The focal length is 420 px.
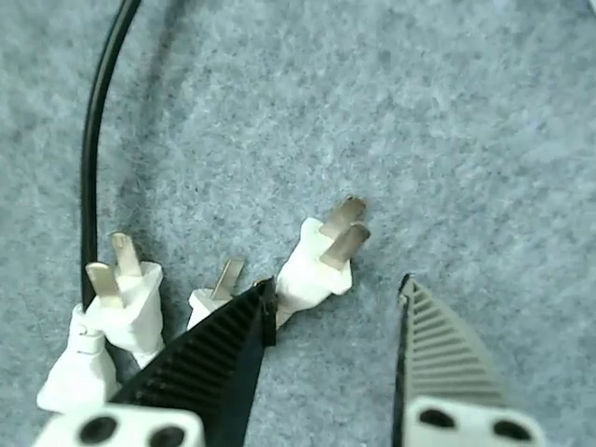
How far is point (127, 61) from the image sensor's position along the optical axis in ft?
0.34

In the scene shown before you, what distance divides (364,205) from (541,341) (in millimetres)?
81

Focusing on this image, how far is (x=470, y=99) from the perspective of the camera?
0.357ft

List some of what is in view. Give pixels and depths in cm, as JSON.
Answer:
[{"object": "white plug", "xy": [313, 271], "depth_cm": 11.7}]

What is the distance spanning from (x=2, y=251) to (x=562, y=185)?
165 mm

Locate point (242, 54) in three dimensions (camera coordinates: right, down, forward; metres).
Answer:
(-0.014, -0.042, 0.104)

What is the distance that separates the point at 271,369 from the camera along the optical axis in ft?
0.48

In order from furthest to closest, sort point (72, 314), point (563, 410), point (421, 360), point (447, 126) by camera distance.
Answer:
1. point (563, 410)
2. point (72, 314)
3. point (447, 126)
4. point (421, 360)

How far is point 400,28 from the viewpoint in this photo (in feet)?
0.33

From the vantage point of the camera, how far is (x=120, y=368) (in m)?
0.14

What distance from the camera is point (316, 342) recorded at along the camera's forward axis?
142 mm

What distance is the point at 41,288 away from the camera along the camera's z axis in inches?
5.17

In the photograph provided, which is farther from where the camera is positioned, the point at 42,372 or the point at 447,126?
the point at 42,372

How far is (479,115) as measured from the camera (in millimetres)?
111

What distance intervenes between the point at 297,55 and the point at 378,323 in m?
0.09

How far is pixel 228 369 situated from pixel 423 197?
0.07 m

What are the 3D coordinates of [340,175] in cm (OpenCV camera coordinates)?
(1.2, -1.4, 11.7)

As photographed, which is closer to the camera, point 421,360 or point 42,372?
point 421,360
